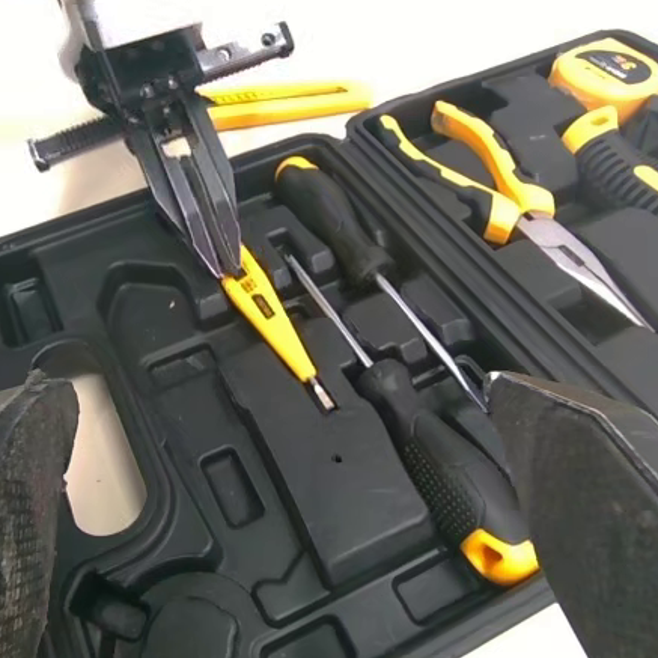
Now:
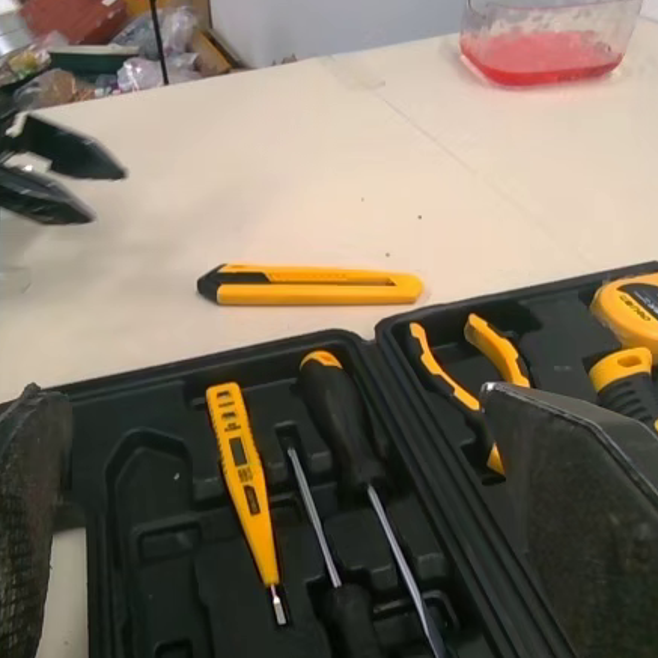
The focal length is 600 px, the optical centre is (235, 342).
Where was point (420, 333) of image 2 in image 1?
[393, 124]
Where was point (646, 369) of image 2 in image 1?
[615, 126]
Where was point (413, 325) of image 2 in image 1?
[384, 118]
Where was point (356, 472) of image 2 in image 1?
[361, 262]
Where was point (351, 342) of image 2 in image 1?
[324, 143]
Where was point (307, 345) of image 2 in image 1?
[279, 154]
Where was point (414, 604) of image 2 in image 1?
[448, 368]
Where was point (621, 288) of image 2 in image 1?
[576, 56]
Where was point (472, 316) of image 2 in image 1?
[438, 103]
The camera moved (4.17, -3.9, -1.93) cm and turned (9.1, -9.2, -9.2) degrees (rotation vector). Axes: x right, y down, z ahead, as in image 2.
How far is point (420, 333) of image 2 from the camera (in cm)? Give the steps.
Same point in image 1: (393, 124)
Lens distortion: small
With the camera's turn undone = (393, 124) rotated by (-9.1, 9.2, 9.2) degrees = (519, 253)
Shift in x = 519 - 420 = 99 px
Pixels from centre = 519 - 235 = 284 px
Depth = (focal length · move right - pixels from centre · move ahead) / shift = (600 · 4.17 - 284 · (-1.93)) / 99 = (2502 - (-548.12)) / 99 = 3050.12 / 99 = 30.8 cm
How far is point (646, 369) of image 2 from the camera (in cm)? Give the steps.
Same point in image 1: (615, 126)
Lens distortion: too large to triangulate
Depth by eye ≈ 27.7 cm
